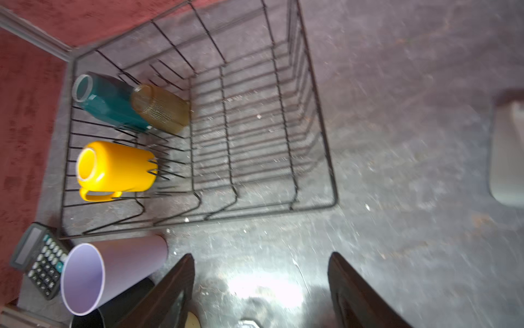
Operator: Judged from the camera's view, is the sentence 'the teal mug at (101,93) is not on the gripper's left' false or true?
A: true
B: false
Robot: B
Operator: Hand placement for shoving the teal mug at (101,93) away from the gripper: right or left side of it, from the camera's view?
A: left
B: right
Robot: B
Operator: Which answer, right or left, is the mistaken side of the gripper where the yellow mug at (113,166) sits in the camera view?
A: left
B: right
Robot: B
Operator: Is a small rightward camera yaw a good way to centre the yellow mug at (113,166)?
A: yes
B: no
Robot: B
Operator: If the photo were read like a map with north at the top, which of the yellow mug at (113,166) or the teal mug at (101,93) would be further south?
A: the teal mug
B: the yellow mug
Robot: B
